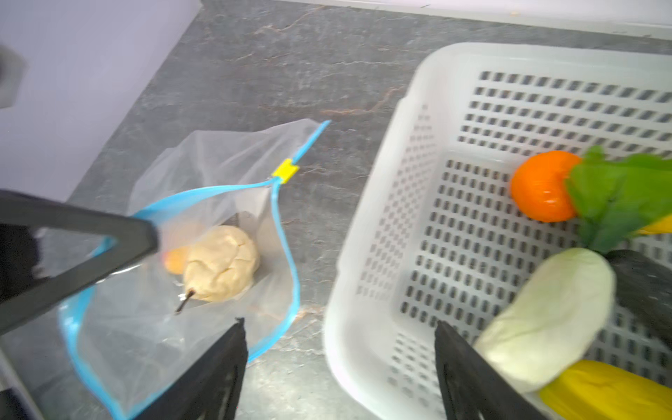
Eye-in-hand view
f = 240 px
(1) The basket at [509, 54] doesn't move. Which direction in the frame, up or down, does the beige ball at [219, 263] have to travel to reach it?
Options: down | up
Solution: up
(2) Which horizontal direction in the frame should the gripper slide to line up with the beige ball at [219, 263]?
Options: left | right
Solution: left
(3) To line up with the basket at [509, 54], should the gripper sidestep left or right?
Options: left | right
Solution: right
